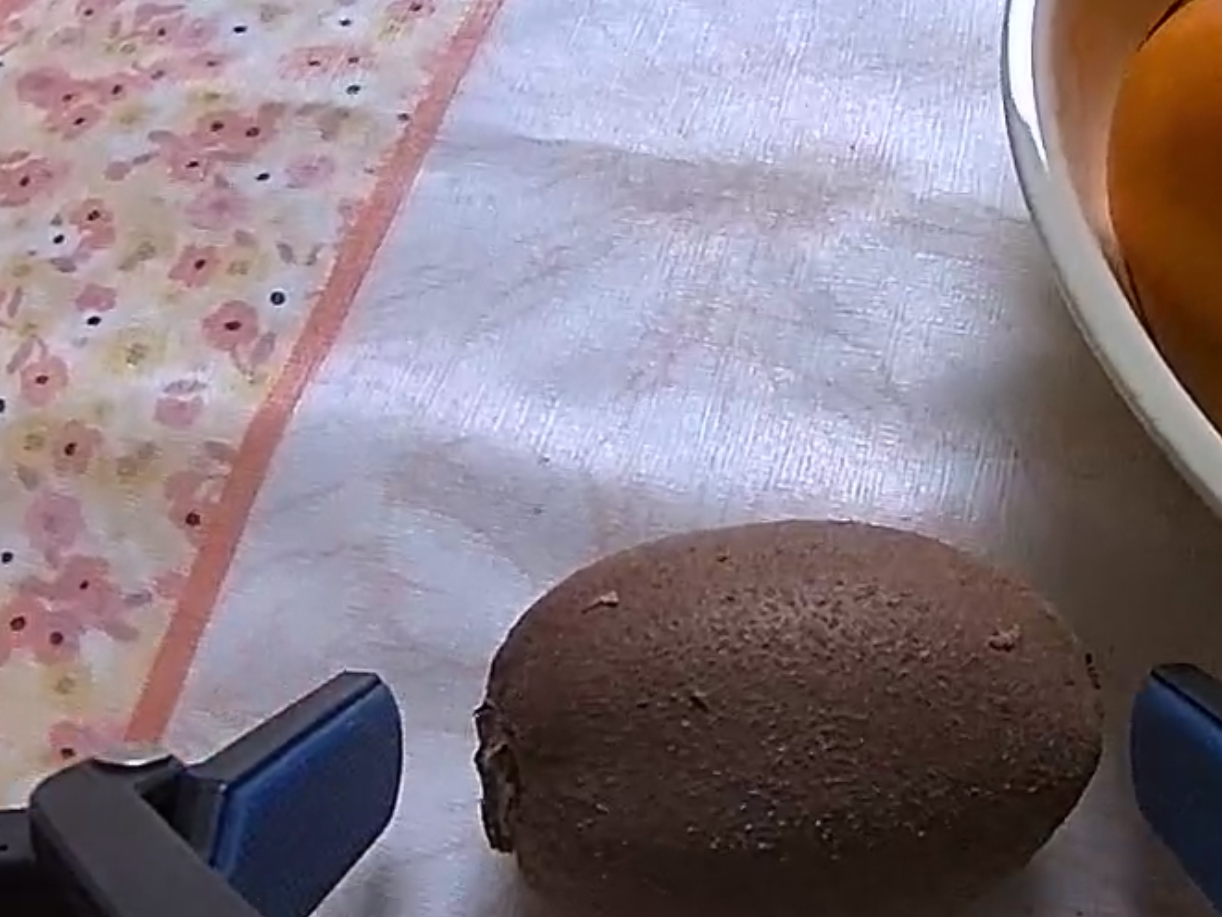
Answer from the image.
What is the length of the brown kiwi located at x=765, y=717 at its widest or tallest, whichever is longer, in inches?

2.6

